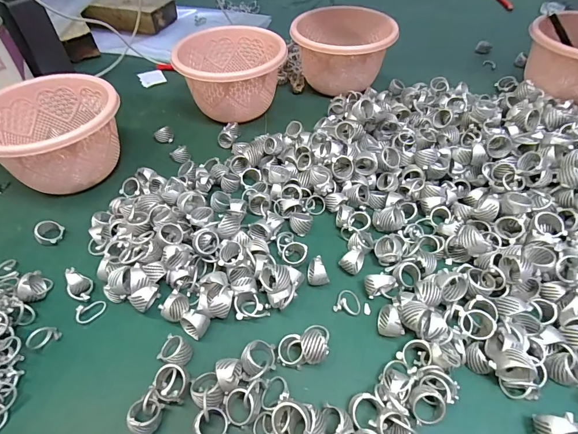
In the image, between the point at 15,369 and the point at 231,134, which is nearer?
the point at 15,369

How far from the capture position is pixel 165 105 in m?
0.552

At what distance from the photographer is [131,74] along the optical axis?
0.610m

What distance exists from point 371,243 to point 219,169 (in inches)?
7.40

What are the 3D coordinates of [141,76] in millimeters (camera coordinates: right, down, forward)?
(-252, -240, 607)

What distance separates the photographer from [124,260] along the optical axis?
1.048 feet

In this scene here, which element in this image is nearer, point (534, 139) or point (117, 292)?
point (117, 292)

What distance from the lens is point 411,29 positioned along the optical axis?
0.726 m

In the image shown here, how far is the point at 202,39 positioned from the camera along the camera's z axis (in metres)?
0.507

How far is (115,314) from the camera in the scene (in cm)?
31.0

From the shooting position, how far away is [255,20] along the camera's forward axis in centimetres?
73.8

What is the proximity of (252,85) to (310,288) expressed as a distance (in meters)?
0.274

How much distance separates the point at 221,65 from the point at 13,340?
0.435 metres

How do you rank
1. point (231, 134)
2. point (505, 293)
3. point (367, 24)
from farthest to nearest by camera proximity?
point (367, 24), point (231, 134), point (505, 293)

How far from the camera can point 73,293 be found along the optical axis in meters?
0.311

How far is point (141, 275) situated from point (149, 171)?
15.5 cm

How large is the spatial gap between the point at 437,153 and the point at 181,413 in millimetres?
341

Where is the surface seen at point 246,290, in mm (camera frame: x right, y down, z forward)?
(-36, 63, 303)

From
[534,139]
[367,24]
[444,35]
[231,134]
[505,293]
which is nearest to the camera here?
[505,293]

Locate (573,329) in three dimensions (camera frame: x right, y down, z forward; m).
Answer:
(0.216, 0.086, 0.276)

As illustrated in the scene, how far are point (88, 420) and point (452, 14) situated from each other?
91.3cm

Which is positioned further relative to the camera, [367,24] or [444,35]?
[444,35]

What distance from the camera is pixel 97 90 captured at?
431mm
